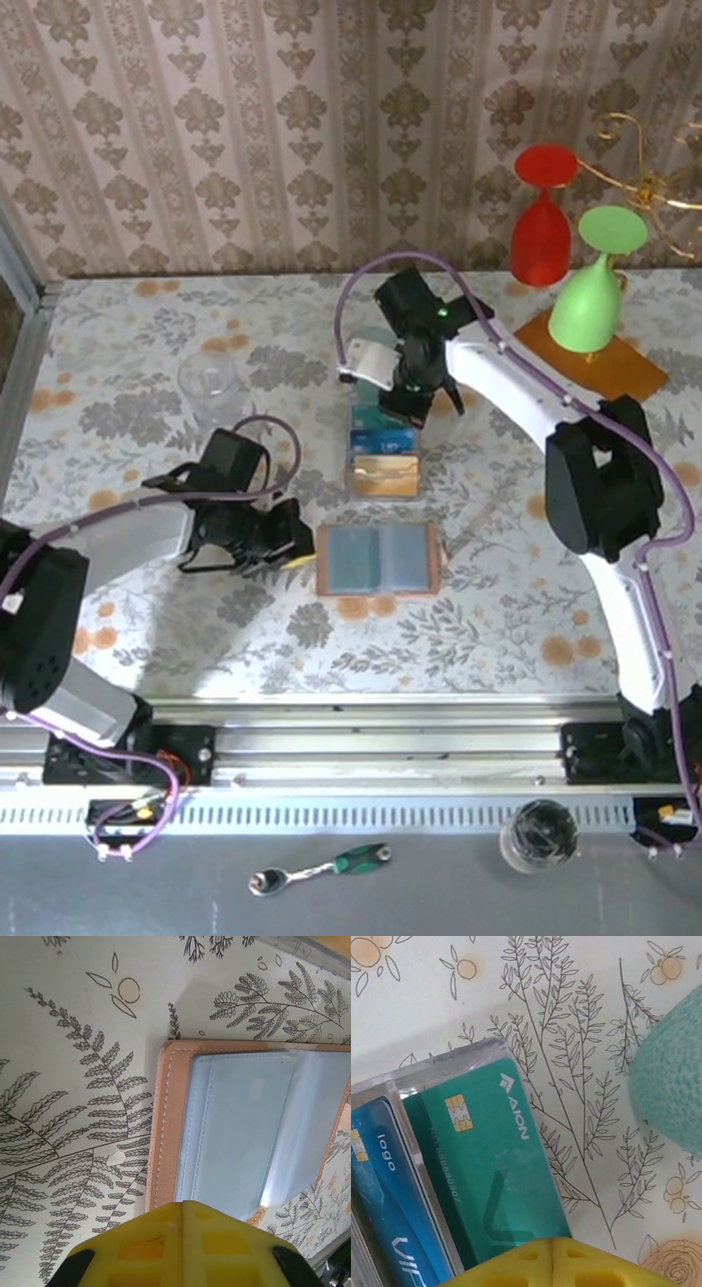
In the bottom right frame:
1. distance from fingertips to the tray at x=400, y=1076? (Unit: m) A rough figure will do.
0.07
